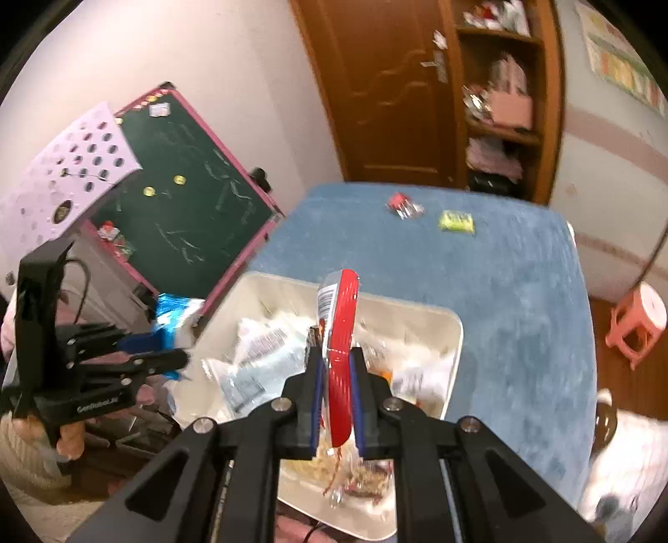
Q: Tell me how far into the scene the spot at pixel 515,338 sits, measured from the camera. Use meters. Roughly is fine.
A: 0.29 m
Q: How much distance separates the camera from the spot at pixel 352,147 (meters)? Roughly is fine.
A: 1.61 m
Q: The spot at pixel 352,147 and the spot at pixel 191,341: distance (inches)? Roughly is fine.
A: 70 in
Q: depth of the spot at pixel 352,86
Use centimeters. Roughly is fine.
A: 123 cm
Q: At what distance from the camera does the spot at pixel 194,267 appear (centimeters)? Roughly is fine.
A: 68 cm
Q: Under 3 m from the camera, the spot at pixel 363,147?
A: Yes
